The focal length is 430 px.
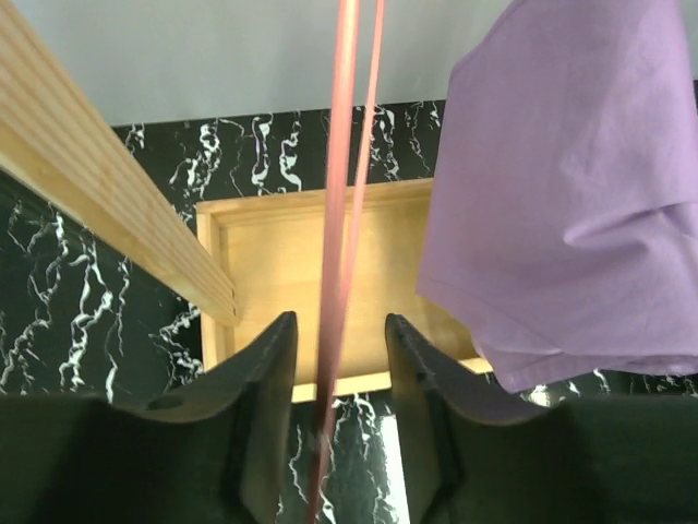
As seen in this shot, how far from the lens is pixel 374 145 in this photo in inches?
23.13

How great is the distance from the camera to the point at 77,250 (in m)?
0.520

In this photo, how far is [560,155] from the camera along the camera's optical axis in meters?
0.234

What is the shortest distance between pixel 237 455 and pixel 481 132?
32.2cm

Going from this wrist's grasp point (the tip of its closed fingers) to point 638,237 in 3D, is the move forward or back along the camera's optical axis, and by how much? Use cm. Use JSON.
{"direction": "forward", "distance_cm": 4.3}

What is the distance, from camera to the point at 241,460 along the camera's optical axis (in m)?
0.069

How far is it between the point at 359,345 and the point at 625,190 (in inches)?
13.70

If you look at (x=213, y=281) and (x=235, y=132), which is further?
(x=235, y=132)

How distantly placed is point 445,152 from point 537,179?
0.540ft

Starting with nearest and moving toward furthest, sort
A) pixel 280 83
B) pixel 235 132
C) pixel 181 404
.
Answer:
pixel 181 404, pixel 280 83, pixel 235 132

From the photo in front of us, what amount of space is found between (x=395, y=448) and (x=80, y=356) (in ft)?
1.231

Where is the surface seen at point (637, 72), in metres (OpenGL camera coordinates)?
(0.140, 0.095, -0.206)

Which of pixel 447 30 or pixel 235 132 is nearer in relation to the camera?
pixel 447 30

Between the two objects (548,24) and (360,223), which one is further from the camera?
(360,223)

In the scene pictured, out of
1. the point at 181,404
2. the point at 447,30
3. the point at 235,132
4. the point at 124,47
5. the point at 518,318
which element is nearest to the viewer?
the point at 181,404

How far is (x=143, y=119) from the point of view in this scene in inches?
22.46

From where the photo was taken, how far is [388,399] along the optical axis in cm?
49.1

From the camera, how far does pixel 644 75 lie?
20.4cm

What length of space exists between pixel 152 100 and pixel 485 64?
16.35 inches

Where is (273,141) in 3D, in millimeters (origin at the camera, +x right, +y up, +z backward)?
(-106, 170, -579)

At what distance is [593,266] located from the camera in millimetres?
208

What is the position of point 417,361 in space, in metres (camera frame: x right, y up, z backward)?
(0.015, -0.022, -0.097)

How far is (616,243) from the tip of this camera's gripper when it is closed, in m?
0.140

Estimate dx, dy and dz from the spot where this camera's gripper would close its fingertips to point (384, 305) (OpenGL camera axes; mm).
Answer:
(43, -28, -367)

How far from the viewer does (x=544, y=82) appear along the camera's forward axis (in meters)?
0.260

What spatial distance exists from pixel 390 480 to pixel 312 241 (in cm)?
29.1

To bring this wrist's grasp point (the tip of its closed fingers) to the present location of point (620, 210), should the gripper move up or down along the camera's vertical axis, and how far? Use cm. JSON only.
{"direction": "up", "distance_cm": 4.6}
